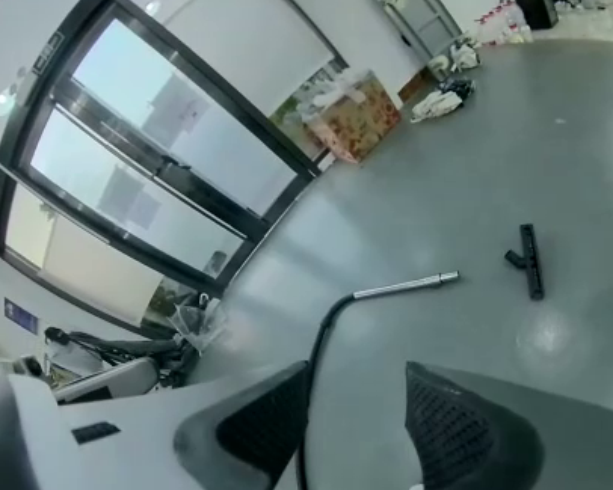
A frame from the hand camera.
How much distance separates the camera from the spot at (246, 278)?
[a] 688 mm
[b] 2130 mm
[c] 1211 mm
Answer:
b
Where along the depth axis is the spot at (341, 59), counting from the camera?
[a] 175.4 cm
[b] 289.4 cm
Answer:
a
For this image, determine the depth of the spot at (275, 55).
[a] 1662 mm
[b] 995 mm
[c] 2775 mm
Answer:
a
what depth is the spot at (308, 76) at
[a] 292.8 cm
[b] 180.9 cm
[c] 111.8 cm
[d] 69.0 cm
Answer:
b
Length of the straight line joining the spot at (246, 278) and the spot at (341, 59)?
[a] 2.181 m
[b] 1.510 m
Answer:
a
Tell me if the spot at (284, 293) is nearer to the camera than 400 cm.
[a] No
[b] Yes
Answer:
b
